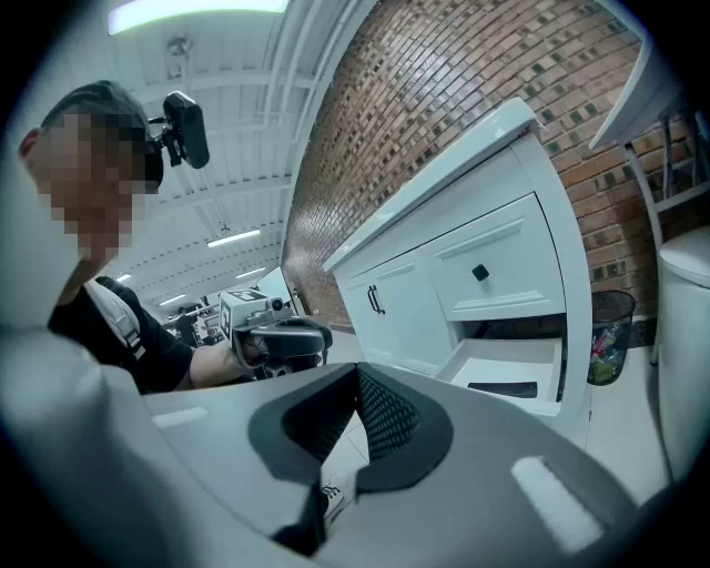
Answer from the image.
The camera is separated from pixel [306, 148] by 1.84 metres.
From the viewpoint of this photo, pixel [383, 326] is 0.69 metres away.
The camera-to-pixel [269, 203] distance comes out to 2.93 metres.
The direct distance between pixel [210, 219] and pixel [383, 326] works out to 3.74 metres.
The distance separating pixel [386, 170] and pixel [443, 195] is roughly 0.83 metres.
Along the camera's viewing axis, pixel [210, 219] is 2.51 metres out.
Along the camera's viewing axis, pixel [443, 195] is 0.33 metres out.
